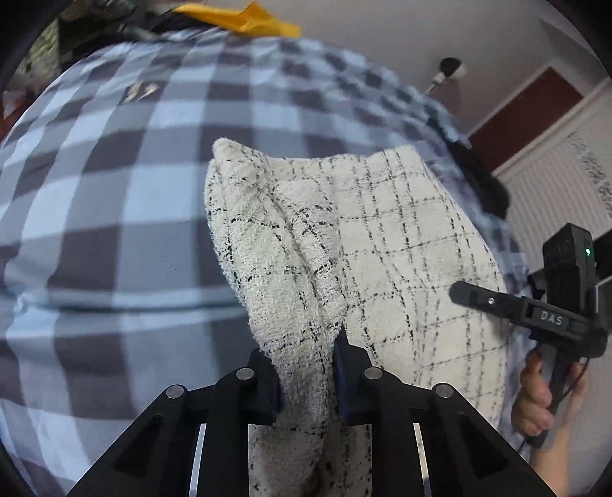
[INFO] camera proximity the spot at pixel (232,102) vs the spot at pixel (176,165): the spot at pixel (176,165)
[INFO] point-to-point distance the spot at pixel (176,165)–the spot at pixel (192,397): 9.7 in
[INFO] the spot at pixel (192,397) depth estimate: 2.6 in
[INFO] lens-to-spot at pixel (150,318) distance: 6.1 in
[INFO] depth at the spot at pixel (493,167): 72.6 in
